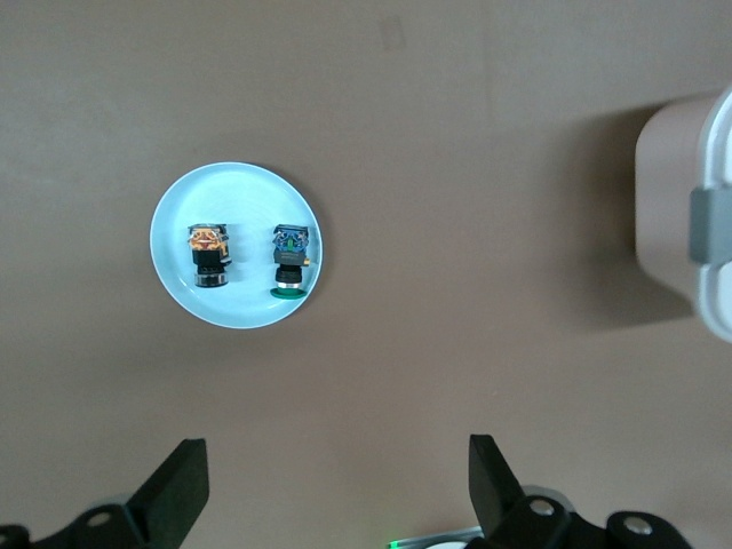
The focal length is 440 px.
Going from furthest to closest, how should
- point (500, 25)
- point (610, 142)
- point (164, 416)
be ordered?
point (164, 416)
point (610, 142)
point (500, 25)

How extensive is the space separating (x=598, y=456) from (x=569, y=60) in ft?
1.646

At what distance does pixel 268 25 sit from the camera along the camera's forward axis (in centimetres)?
43.9

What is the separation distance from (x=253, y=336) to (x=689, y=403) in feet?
1.876

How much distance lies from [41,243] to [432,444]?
1.728 feet

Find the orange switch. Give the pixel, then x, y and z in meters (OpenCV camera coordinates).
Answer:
(207, 255), at (-0.173, -0.025, 0.472)

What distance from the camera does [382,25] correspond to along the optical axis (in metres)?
0.443

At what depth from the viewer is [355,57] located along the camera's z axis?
451 millimetres

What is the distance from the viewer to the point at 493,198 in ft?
1.628

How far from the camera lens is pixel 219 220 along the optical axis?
1.606 feet

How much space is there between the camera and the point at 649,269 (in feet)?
1.630

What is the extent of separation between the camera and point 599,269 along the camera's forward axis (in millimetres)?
524

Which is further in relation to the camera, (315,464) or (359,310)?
(315,464)

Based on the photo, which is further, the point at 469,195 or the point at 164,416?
the point at 164,416

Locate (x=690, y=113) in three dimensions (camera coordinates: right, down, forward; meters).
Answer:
(0.279, -0.144, 0.382)

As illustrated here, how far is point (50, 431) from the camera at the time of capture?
55.7cm

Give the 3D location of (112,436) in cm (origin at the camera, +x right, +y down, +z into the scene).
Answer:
(-32.9, 20.1, 56.2)

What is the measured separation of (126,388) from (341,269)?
12.09 inches
